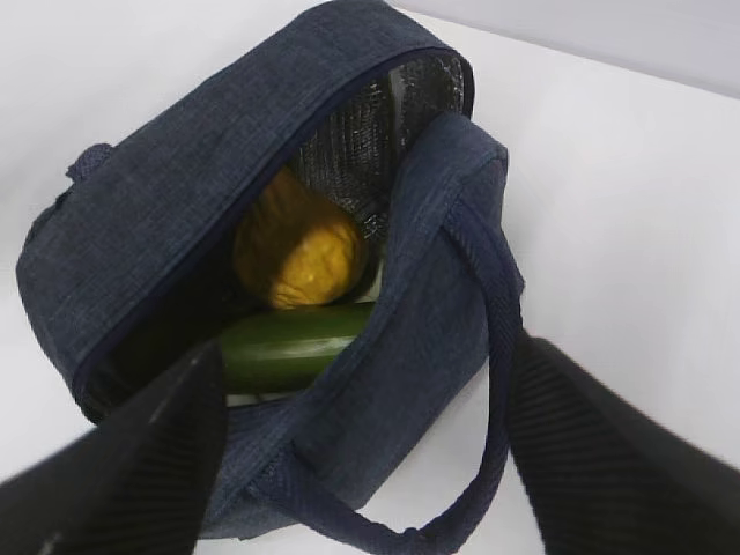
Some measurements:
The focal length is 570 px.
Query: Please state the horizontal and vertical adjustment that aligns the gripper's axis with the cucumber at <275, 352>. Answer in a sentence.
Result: The in-plane displacement from the gripper axis to the cucumber at <275, 352> amounts to 4.0 centimetres to the left and 7.3 centimetres down.
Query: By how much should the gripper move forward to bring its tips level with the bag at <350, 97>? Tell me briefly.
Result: About 11.9 centimetres, forward only.
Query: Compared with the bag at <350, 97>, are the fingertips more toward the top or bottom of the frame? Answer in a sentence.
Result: The fingertips are closer to the bottom edge than the bag at <350, 97>.
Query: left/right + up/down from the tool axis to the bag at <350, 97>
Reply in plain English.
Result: Needs 0.4 centimetres to the left and 3.9 centimetres up to point at the bag at <350, 97>.
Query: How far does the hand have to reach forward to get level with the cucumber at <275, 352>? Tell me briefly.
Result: 11.8 centimetres in the pointing direction.
